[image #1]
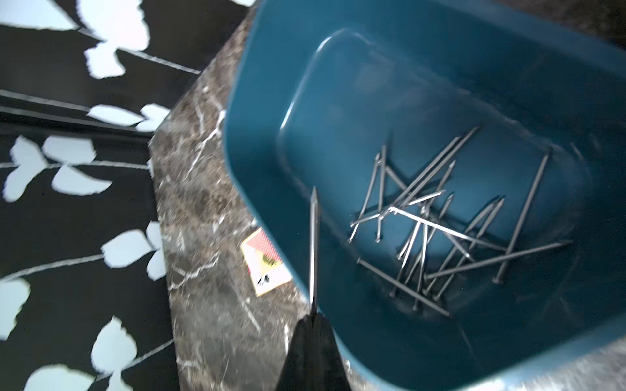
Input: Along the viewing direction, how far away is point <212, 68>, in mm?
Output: 338
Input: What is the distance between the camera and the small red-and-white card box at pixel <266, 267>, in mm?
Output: 253
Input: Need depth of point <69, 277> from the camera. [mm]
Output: 460
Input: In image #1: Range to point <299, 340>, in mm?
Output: 78
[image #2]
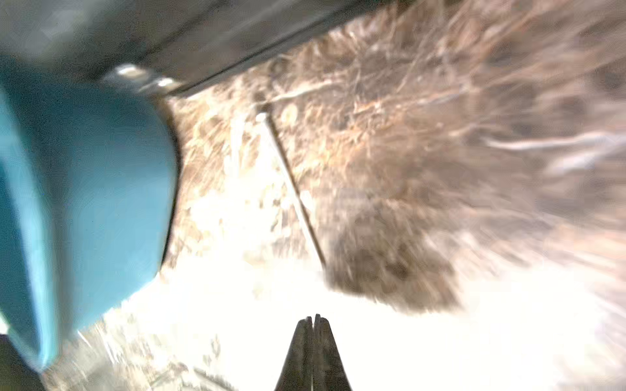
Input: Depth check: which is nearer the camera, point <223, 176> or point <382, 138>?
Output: point <382, 138>
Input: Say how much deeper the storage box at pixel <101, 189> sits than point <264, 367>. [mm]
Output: 29
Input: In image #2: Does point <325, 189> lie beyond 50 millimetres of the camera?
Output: yes
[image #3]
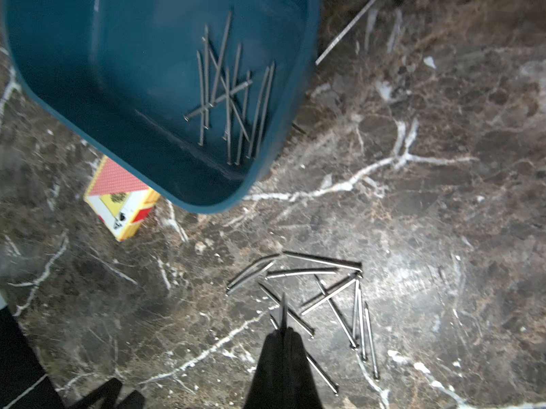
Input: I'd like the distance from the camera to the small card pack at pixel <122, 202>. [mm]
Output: 258
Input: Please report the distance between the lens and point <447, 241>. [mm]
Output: 173
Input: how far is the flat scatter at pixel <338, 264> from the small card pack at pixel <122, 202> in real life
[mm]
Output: 237
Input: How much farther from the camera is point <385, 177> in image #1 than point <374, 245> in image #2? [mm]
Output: 81
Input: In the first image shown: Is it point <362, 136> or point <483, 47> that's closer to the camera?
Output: point <483, 47>
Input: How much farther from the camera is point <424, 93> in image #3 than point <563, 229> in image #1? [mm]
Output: 44
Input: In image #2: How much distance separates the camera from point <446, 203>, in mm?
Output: 79
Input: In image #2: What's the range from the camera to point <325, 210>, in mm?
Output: 100
